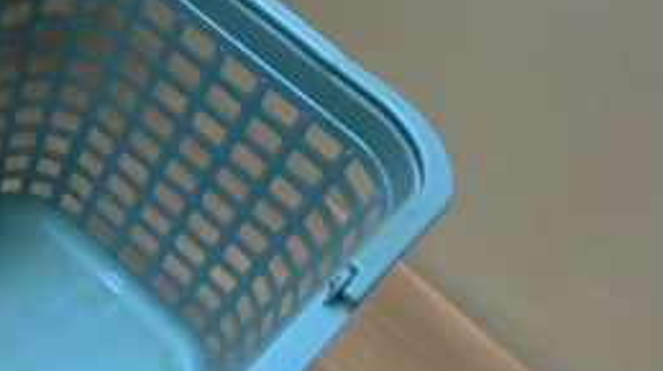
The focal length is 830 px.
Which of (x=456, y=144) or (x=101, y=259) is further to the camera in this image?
(x=456, y=144)

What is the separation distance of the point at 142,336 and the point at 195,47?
224 millimetres

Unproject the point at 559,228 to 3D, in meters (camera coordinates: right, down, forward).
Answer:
(0.204, 0.043, 0.823)

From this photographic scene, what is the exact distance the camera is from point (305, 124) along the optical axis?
543mm

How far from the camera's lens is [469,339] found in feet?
2.827

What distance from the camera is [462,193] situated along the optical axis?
85.5cm

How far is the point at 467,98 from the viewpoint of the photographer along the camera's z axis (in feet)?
2.682

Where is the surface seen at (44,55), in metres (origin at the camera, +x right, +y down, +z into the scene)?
(-0.203, -0.094, 0.575)

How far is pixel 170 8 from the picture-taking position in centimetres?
55.2

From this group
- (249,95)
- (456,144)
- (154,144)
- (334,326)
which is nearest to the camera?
(334,326)

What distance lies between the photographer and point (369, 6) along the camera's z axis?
82.7 centimetres

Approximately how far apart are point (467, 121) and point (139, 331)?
1.230ft

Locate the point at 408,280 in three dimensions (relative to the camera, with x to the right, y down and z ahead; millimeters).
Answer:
(75, 99, 880)

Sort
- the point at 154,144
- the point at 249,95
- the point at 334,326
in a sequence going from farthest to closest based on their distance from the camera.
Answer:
the point at 154,144 → the point at 249,95 → the point at 334,326

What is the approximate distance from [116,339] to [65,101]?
185 millimetres

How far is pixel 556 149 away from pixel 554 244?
0.093 meters

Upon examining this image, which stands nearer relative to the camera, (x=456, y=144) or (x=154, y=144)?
(x=154, y=144)

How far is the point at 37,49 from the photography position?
1.863ft

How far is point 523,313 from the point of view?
873 mm

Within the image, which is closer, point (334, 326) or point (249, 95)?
point (334, 326)

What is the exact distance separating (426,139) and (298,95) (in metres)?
0.086

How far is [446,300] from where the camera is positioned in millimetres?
886

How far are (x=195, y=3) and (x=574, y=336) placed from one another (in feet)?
1.704
